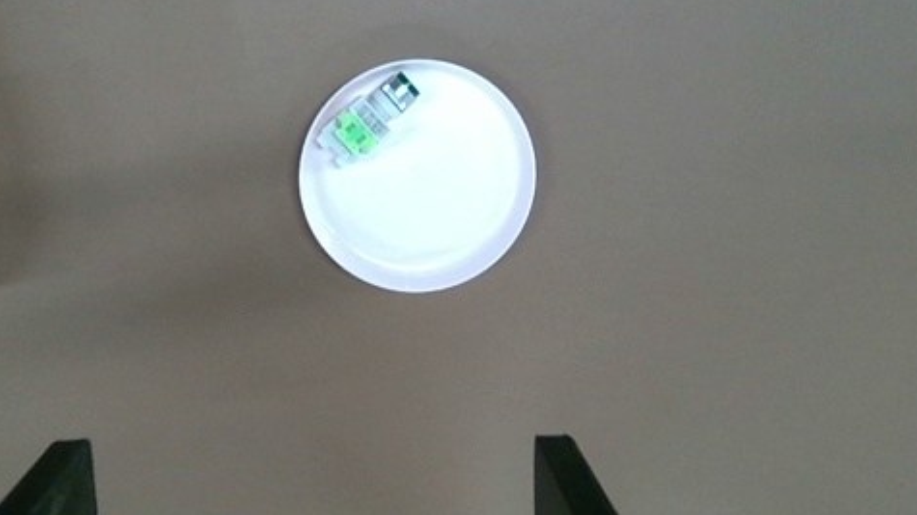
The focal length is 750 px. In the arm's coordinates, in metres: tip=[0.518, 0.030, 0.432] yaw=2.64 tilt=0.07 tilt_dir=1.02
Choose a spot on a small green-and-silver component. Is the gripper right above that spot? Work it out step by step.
Small green-and-silver component: pixel (356, 130)
Where the gripper would land: (345, 156)
Error right in the image ≈ 0.008 m
Error up in the image ≈ 0.021 m
Image right, in the arm's axes = (cos(yaw), sin(yaw)) = (cos(2.64), sin(2.64)) = (-0.877, 0.481)
Image up, in the arm's axes = (-sin(yaw), cos(yaw)) = (-0.481, -0.877)
Move = error right × image right + error up × image up = 0.008 × (-0.877, 0.481) + 0.021 × (-0.481, -0.877) = (-0.017, -0.015) m
Goal = tip + move = (0.518, 0.030) + (-0.017, -0.015) = (0.501, 0.015) m
Length of the move = √((-0.017)² + (-0.015)²) = 0.023 m
Lined up (within 0.02 m)? 0.023 ≥ 0.02, so no
